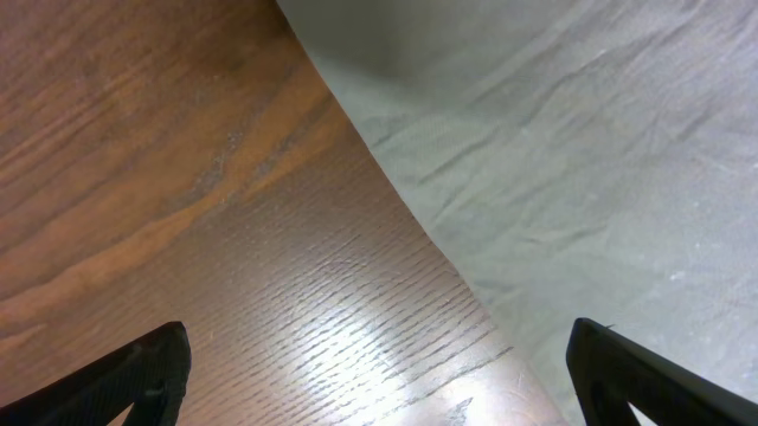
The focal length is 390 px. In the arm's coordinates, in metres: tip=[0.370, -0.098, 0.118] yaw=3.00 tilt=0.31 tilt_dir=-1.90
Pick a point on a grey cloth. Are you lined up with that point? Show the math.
Grey cloth: pixel (553, 116)
Where the gripper would land: (363, 246)
Error right in the picture ≈ 0.094 m
Error up in the picture ≈ 0.070 m
Picture right, in the arm's axes = (cos(yaw), sin(yaw)) = (cos(3.00), sin(3.00)) = (-0.990, 0.141)
Picture up, in the arm's axes = (-sin(yaw), cos(yaw)) = (-0.141, -0.990)
Move = error right × picture right + error up × picture up = 0.094 × (-0.990, 0.141) + 0.070 × (-0.141, -0.990) = (-0.103, -0.056) m
Goal = tip + move = (0.370, -0.098) + (-0.103, -0.056) = (0.267, -0.154) m
Length of the move = √((-0.103)² + (-0.056)²) = 0.117 m
Lined up (within 0.02 m)? 0.117 ≥ 0.02, so no
